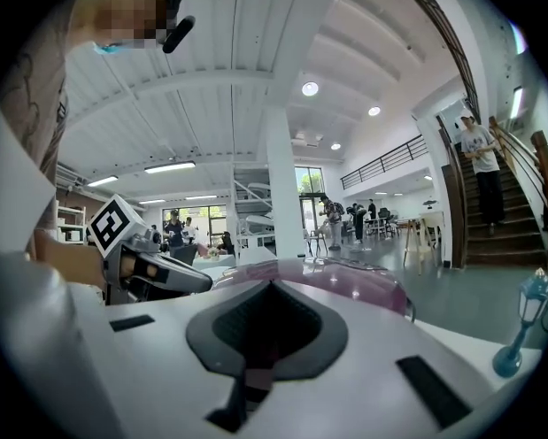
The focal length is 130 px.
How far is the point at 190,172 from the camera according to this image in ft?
11.102

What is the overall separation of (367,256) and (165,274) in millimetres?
3413

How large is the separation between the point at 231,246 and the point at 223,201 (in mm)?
2601

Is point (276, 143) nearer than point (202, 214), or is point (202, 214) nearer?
point (276, 143)

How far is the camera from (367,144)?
17.316ft

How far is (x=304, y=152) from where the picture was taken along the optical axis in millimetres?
6493

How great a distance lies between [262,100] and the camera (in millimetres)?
1558

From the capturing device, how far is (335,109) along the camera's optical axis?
4.434 metres

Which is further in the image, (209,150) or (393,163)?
(393,163)

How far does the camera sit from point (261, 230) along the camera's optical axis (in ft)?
5.299

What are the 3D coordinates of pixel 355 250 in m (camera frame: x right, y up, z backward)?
(2.242, -0.856, -3.320)

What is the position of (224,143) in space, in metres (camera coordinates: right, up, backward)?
(-1.045, 1.587, -2.478)

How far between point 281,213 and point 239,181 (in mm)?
961

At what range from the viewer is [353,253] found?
9.986 ft

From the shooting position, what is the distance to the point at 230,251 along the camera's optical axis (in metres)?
3.298

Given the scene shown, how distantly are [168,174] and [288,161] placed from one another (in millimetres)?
3798

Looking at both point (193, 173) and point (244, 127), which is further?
point (193, 173)
